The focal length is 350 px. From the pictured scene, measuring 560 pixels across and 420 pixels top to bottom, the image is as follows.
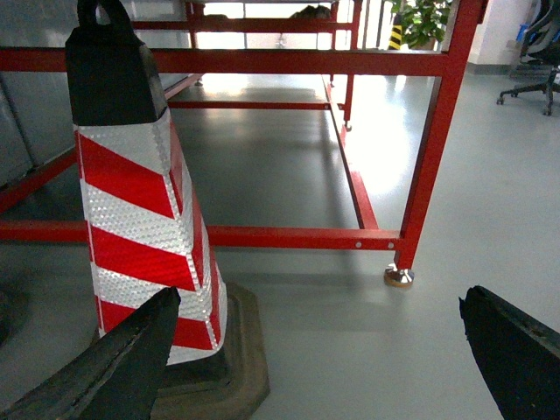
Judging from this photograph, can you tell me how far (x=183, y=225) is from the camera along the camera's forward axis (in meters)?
0.508

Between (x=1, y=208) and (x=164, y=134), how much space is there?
85.6 centimetres

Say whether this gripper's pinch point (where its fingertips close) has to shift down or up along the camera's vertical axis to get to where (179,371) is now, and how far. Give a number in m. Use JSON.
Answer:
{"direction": "down", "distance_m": 0.252}

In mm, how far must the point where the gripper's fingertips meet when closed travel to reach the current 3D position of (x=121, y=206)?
443

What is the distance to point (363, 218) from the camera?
92.8cm

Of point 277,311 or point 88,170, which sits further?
point 277,311

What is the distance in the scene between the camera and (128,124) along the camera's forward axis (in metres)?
0.437

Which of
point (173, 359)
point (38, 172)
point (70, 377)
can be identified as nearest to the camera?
point (70, 377)

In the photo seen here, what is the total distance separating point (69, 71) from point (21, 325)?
0.664m

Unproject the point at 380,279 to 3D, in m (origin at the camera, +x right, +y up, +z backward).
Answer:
(0.251, -0.168, -0.939)

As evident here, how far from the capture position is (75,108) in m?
0.423

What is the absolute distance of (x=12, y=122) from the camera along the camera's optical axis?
120.6 cm

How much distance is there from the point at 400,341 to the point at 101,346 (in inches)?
31.32

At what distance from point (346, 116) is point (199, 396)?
5.569 ft

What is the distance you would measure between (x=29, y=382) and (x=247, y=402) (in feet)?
1.415

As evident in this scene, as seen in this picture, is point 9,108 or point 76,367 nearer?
point 76,367

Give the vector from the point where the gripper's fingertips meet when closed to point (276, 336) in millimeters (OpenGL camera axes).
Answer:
(-30, -243, -677)

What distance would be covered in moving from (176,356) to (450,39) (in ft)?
2.410

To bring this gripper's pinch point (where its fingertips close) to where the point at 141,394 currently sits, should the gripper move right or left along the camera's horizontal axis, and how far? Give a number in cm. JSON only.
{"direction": "left", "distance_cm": 4.2}

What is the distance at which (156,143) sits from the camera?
1.488ft

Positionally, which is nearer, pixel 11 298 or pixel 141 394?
pixel 141 394

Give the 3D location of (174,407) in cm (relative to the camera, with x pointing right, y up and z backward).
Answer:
(-19.5, -33.2, -60.7)

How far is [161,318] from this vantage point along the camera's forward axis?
84mm

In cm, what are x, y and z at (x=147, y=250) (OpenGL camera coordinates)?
(-20.2, -4.9, -50.7)

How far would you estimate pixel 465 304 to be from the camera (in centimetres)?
10.2

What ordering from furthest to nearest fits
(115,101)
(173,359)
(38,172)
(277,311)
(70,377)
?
(38,172) > (277,311) > (173,359) > (115,101) > (70,377)

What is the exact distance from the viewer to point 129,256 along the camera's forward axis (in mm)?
507
